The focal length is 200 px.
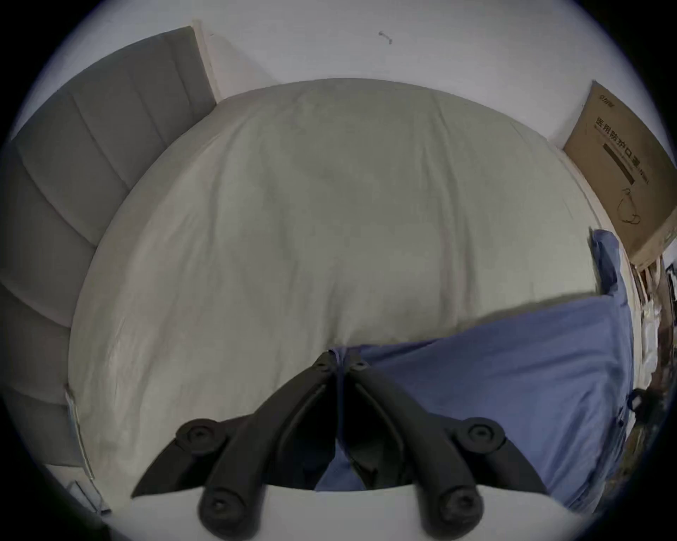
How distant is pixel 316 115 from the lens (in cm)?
28.3

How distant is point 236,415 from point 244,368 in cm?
3.7

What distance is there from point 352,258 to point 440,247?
0.077m

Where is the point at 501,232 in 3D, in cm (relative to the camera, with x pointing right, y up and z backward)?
(17.2, 4.1, -16.4)

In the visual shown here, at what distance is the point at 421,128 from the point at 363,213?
235 mm

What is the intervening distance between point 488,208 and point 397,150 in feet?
0.439

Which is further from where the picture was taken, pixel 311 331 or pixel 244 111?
pixel 244 111

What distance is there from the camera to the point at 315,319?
0.135 meters

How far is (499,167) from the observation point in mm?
221

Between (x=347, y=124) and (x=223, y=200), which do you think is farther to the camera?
(x=347, y=124)

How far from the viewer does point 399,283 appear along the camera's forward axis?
14.5cm

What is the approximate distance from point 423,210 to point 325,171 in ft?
0.366

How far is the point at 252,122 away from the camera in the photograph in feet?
0.959

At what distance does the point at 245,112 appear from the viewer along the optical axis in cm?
33.4

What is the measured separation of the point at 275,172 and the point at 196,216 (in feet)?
0.341

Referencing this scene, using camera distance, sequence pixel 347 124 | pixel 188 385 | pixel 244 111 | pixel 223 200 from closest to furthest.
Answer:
pixel 188 385 < pixel 223 200 < pixel 347 124 < pixel 244 111

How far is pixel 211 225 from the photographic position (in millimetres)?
176

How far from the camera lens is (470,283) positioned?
5.60 inches

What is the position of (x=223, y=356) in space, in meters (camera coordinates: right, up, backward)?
(-0.085, -0.063, -0.124)

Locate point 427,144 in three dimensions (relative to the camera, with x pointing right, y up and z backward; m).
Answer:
(0.129, 0.184, -0.234)

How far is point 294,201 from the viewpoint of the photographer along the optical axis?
18.3 cm

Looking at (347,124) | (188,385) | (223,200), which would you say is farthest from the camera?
(347,124)
